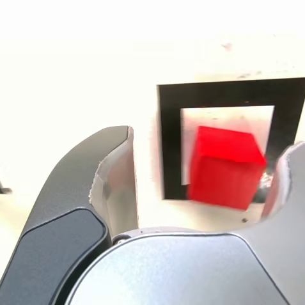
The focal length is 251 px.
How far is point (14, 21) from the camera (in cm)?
17.3
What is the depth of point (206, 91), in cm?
17.4
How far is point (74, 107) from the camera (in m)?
0.199
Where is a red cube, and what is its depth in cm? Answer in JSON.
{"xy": [224, 165], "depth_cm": 15.7}
